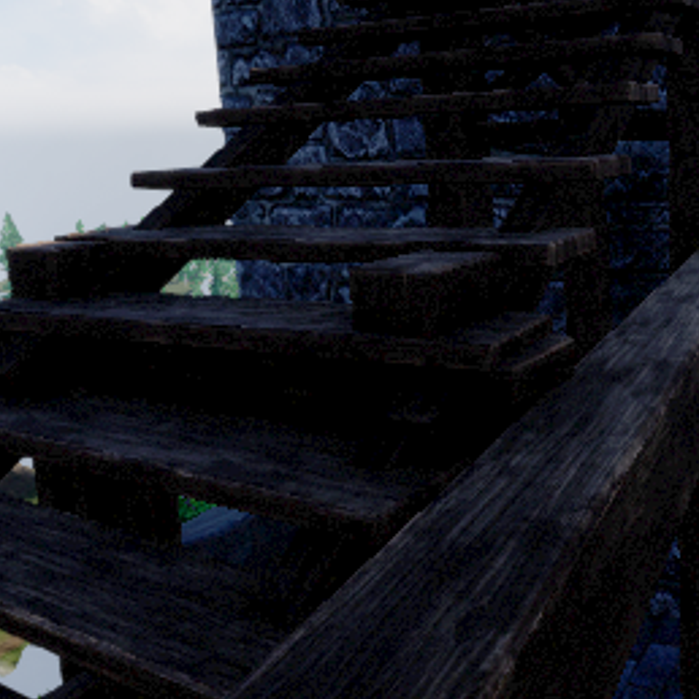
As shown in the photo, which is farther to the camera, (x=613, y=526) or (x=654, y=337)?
(x=654, y=337)

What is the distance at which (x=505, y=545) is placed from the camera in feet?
4.24

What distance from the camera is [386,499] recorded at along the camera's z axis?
1793mm

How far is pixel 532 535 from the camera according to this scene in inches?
51.7

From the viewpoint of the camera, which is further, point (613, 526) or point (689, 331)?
point (689, 331)

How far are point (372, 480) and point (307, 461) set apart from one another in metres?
0.21

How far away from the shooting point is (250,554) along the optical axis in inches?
224

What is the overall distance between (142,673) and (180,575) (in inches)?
12.4

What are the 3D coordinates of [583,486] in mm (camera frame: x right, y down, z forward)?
(402, 232, 1457)

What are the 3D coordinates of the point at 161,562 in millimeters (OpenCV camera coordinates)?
(-386, 452, 2072)

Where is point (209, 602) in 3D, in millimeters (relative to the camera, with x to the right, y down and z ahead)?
(-255, 491, 1868)

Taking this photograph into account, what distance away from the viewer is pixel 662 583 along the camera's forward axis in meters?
7.51

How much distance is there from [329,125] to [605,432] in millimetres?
7545

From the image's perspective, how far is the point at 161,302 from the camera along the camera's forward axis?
2.73m

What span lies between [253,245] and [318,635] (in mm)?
1645

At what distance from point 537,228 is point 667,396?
64 centimetres

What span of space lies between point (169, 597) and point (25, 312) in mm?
1182

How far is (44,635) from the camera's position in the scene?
1.89 meters

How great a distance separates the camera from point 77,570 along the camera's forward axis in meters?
2.09

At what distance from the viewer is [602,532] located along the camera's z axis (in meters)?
1.40
